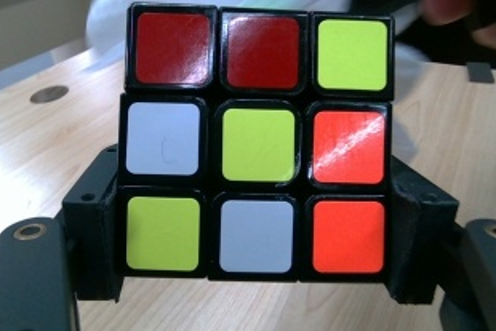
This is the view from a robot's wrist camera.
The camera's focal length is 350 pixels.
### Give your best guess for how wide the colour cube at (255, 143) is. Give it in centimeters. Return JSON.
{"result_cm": 6.2}

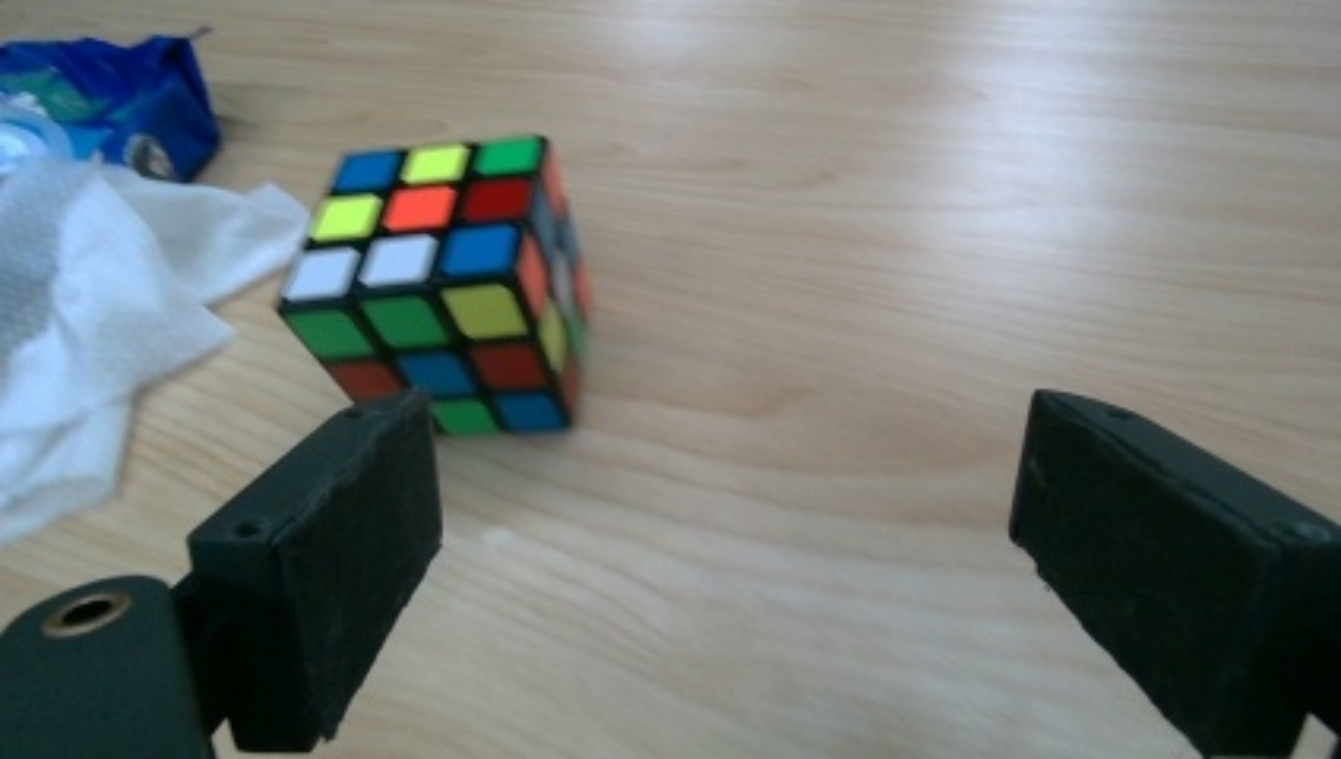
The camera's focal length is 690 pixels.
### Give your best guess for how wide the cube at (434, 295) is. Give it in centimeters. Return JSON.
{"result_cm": 7.9}

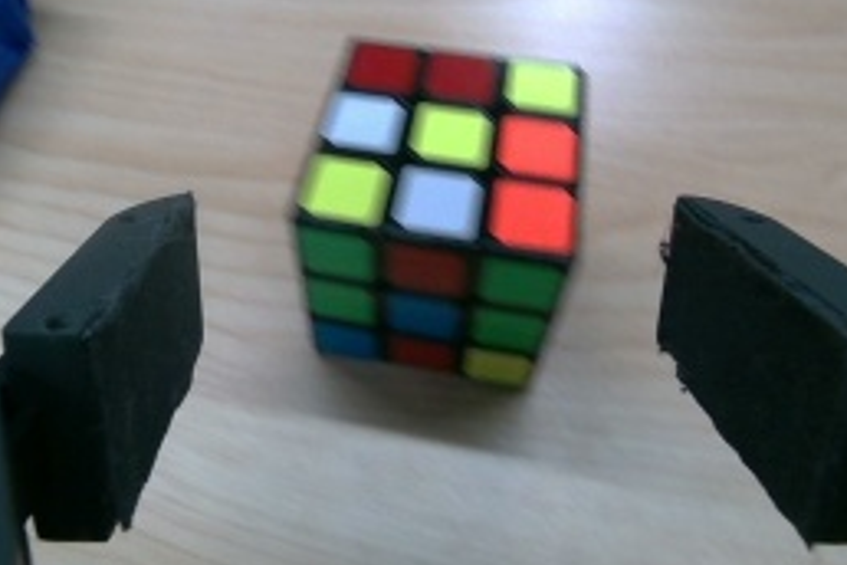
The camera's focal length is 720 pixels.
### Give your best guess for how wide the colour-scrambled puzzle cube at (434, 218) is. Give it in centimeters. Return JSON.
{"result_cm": 5.5}

